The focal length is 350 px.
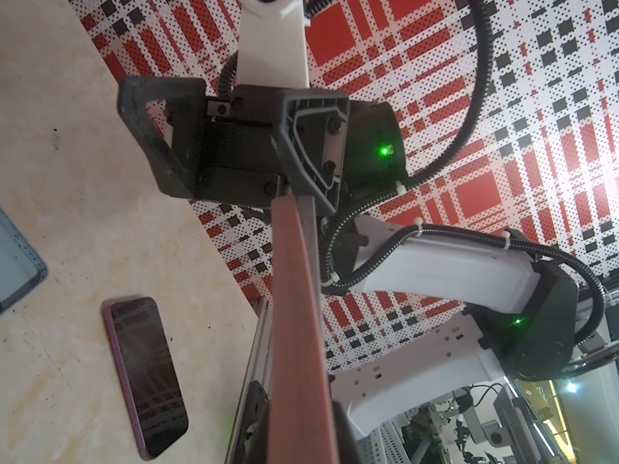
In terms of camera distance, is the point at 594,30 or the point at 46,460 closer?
the point at 46,460

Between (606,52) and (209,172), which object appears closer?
(209,172)

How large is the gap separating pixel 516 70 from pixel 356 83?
0.872 feet

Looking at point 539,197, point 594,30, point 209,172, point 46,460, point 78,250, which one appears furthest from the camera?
point 539,197

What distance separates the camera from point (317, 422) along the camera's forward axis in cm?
6.1

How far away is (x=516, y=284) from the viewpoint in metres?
0.353

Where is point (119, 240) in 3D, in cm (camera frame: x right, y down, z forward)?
(-22.6, 0.9, 41.6)

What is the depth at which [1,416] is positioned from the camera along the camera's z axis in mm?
242

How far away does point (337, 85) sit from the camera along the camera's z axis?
60.4 centimetres

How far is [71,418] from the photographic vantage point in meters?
0.286

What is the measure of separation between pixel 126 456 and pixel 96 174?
0.289 metres

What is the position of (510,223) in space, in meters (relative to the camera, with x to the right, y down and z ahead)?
(0.390, -0.016, 0.696)

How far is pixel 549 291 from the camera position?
34.1cm

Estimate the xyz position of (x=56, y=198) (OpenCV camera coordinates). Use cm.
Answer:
(-25.7, -3.2, 35.2)

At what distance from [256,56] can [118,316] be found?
0.284 m

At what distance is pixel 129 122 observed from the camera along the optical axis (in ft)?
0.469

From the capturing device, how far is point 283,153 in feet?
0.469

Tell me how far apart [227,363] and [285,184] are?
1.320 ft

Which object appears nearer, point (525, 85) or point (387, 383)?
point (387, 383)

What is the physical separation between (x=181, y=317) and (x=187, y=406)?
4.10 inches

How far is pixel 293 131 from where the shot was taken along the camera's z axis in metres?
0.142

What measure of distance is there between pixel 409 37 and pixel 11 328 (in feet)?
2.033

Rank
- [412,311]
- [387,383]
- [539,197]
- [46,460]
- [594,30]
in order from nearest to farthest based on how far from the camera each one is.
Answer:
[46,460], [387,383], [594,30], [539,197], [412,311]
